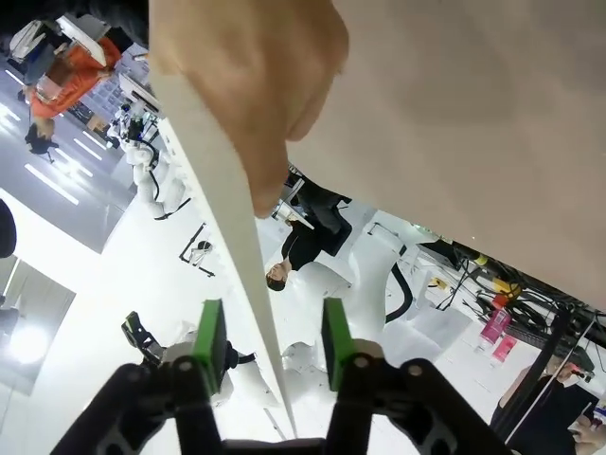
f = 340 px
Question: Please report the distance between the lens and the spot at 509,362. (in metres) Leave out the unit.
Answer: 1.65

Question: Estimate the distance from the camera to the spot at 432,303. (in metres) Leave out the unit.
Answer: 1.18

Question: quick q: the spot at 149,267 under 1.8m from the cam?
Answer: no

